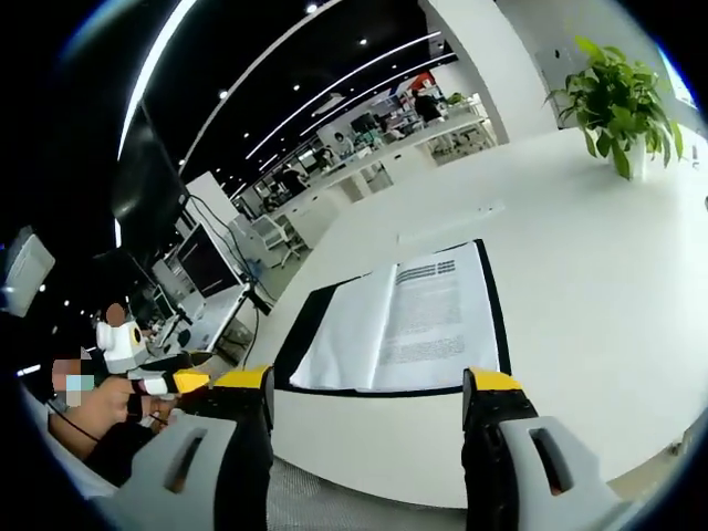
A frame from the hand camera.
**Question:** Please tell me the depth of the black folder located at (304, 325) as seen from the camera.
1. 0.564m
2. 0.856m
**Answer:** 1.

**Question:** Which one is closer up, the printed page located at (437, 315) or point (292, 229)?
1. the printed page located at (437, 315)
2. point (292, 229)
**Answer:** 1.

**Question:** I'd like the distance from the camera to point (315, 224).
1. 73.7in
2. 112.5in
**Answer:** 2.

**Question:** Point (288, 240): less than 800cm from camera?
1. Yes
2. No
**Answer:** 1.

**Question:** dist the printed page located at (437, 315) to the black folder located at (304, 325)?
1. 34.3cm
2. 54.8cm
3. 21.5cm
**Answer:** 1.

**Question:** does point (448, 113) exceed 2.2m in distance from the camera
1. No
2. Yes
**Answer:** 2.

